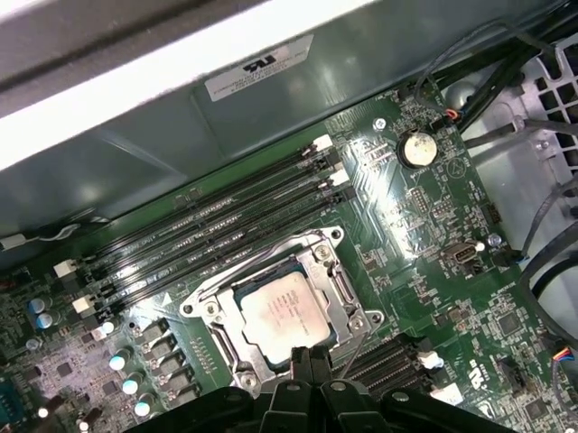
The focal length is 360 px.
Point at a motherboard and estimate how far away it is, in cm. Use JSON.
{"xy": [352, 234], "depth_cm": 21.3}
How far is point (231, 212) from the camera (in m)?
0.20
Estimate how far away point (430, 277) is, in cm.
21.8
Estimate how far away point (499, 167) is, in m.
0.24
